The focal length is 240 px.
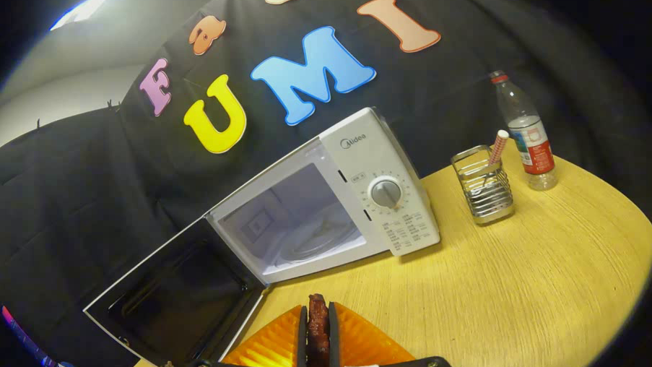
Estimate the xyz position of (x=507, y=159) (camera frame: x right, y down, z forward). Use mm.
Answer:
(421, -82, 430)

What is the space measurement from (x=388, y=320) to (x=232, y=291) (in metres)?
0.316

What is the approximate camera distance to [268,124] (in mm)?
795

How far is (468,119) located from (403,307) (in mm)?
638

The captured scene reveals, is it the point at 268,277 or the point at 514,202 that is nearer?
the point at 514,202

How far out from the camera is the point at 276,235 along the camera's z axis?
58.8 centimetres

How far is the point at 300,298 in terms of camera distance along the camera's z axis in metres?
0.370

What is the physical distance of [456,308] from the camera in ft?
0.639

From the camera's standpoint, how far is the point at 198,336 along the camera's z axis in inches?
10.52

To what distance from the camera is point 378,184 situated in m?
0.299

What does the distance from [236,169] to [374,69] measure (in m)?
0.645

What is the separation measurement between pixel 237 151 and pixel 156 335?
765 mm

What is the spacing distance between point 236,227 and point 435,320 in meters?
0.426

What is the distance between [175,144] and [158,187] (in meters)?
0.269

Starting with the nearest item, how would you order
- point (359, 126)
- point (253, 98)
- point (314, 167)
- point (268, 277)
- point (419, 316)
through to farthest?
1. point (419, 316)
2. point (359, 126)
3. point (314, 167)
4. point (268, 277)
5. point (253, 98)

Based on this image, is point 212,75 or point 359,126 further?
point 212,75

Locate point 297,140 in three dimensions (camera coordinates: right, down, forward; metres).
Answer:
(-0.096, -0.168, 0.785)

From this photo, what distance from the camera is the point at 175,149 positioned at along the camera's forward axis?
0.937 metres

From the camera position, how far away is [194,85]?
835mm

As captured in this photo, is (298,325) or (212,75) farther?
(212,75)

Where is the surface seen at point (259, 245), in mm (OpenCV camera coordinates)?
(-154, 161, 512)

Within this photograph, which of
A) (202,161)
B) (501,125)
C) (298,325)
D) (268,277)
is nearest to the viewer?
(298,325)

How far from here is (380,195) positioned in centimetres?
30.3
